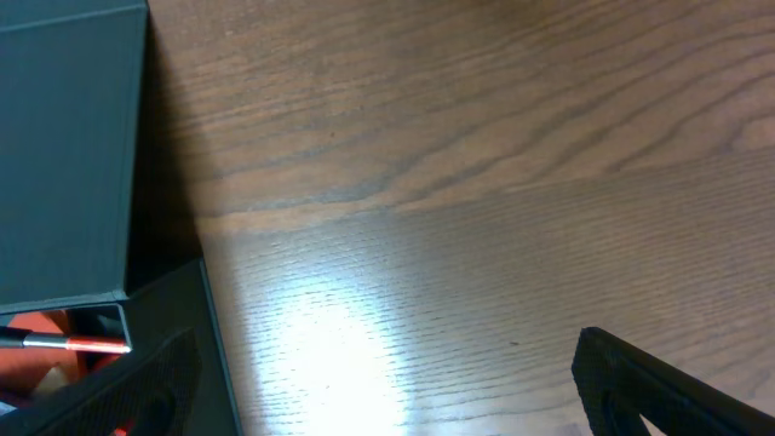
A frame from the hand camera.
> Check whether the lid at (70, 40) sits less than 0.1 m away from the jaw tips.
no
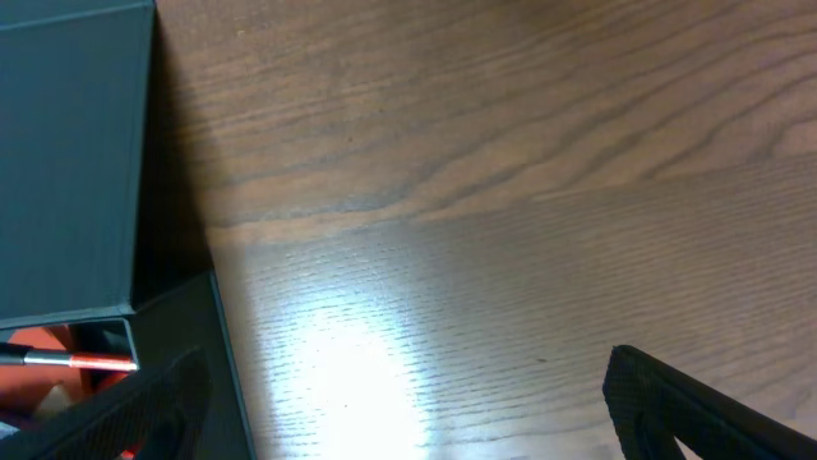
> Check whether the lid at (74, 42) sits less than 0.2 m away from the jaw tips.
no
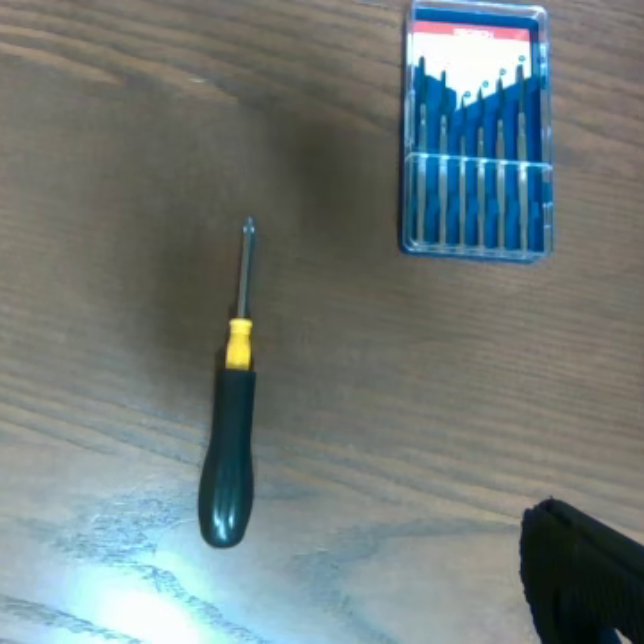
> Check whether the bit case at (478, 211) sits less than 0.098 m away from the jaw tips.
no
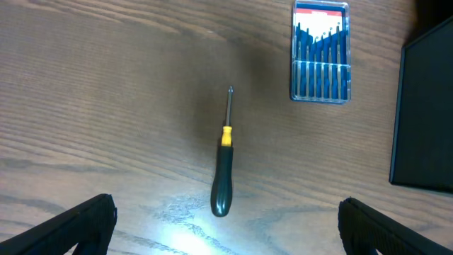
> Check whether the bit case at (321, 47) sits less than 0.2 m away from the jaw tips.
no
